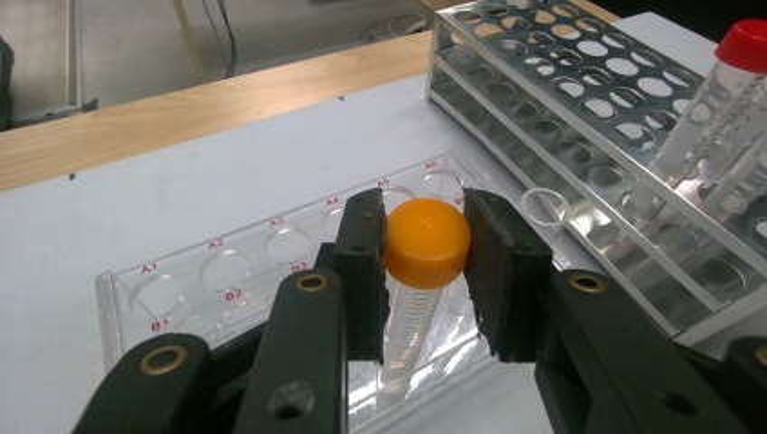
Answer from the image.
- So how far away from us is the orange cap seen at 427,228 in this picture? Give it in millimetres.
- 83 millimetres
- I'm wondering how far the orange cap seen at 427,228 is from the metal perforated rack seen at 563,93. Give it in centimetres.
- 17.7 centimetres
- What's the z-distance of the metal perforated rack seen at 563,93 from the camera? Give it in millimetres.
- 217 millimetres
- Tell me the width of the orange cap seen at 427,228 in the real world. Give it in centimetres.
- 1.8 centimetres
